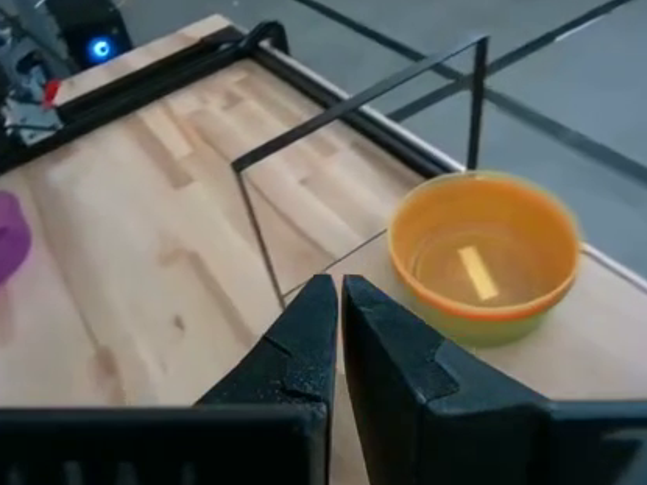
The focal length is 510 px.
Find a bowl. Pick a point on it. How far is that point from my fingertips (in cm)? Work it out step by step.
Where the fingertips would meet: pixel (344, 309), depth ≈ 10.9 cm
Bowl: pixel (482, 233), depth ≈ 37.1 cm
Ahead = object depth − fingertip depth = 37.1 − 10.9 = 26.2 cm
Right of the fingertips ≈ 12.6 cm
Down from the fingertips ≈ -1.1 cm
Straight-line distance = √(ahead² + right² + down²) = √(26.2² + 12.6² + (-1.1)²) = 29.1 cm
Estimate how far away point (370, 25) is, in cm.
259.9
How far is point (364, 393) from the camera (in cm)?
8.7
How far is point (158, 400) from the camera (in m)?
0.398
